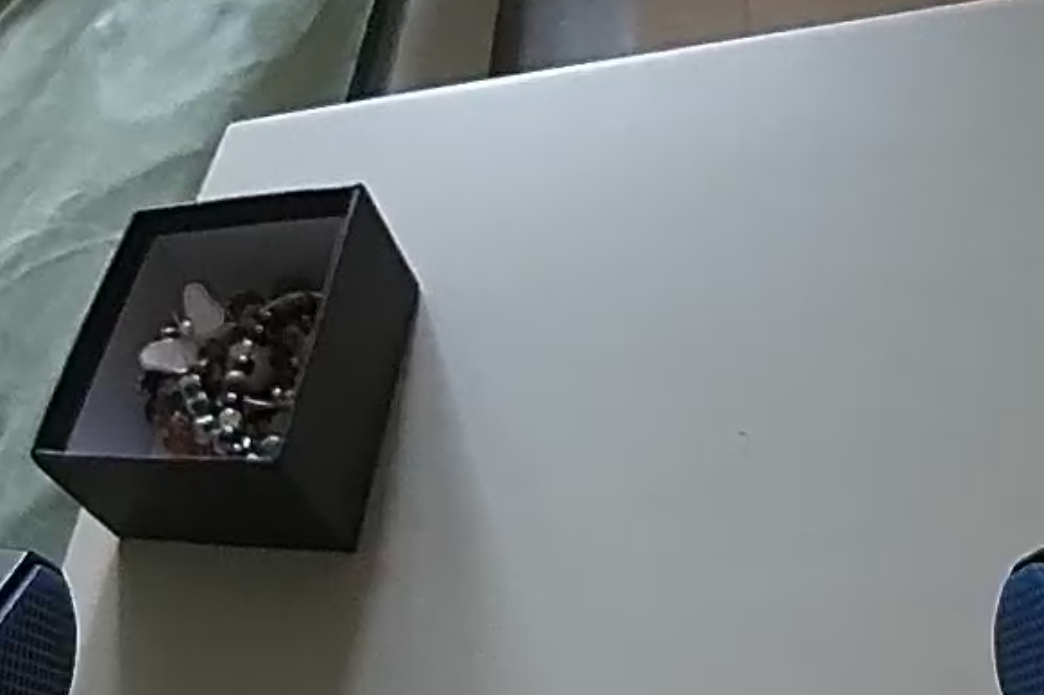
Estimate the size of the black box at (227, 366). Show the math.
True span ≈ 12.7 cm
Endpoints: (185, 540), (269, 193)
Span in pixels = √((269 − 185)² + (540 − 193)²) = 357 px
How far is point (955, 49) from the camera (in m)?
0.407
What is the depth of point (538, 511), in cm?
33.6
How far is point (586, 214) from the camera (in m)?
0.414
